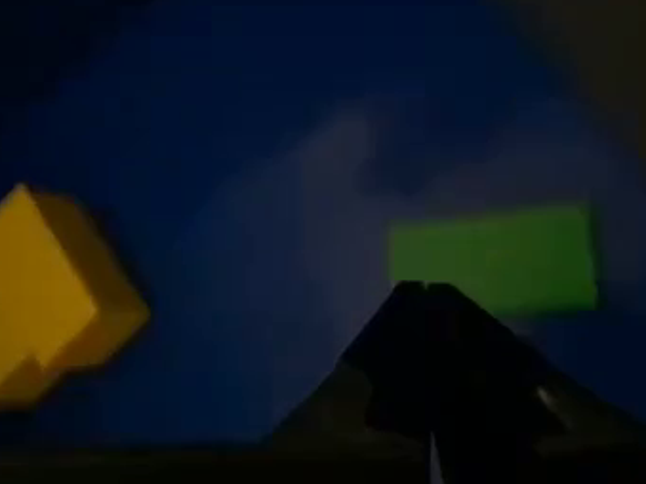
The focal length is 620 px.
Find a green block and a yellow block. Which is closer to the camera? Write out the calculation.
Green block: at (494, 258), depth ≈ 18.2 cm
Yellow block: at (40, 302), depth ≈ 20.5 cm
Depths: 18.2 < 20.5
Closer to the camera: green block
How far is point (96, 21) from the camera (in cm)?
24.2
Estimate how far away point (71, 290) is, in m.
0.203
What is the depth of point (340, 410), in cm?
6.2
